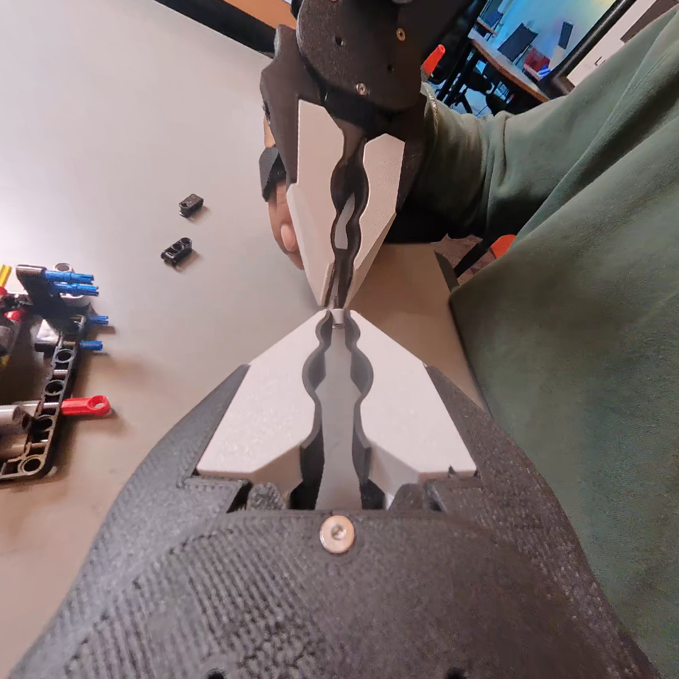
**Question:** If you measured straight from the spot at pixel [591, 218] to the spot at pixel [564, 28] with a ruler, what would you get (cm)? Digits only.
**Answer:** 576.4

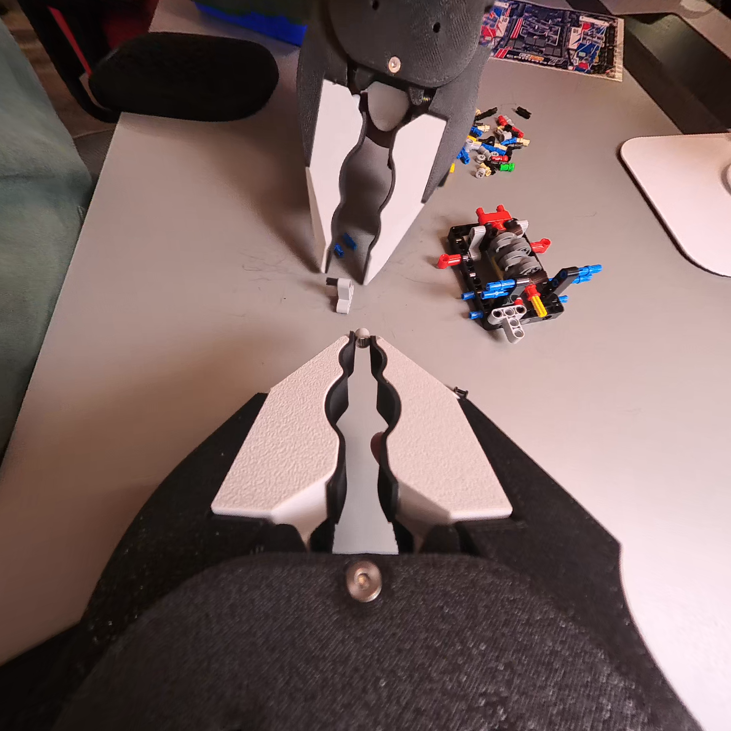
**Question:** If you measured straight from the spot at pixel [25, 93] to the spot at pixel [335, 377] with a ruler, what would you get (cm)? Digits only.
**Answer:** 31.0

